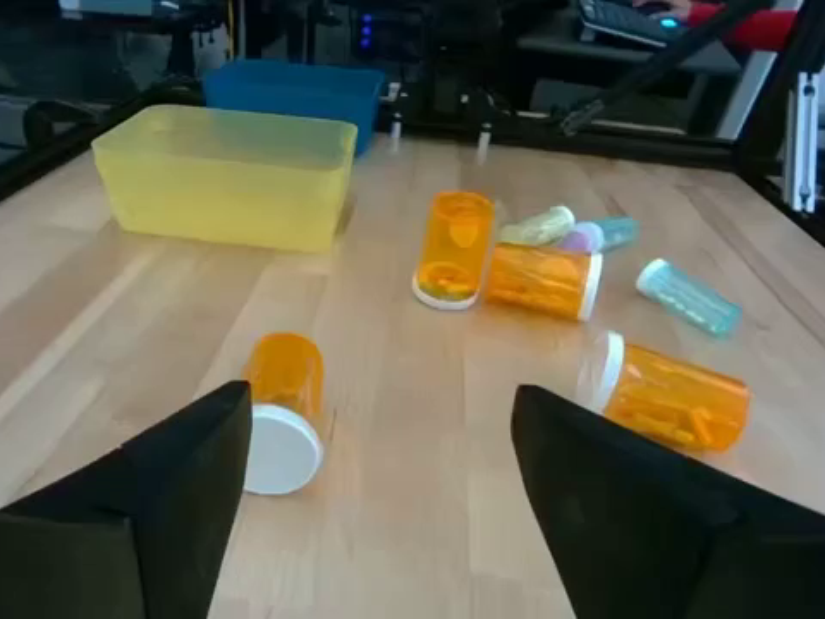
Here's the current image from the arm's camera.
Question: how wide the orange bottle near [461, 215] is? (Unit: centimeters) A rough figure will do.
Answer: 4 cm

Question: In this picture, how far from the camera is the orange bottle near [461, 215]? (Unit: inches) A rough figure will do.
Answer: 14 in

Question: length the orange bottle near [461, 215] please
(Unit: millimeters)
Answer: 81 mm

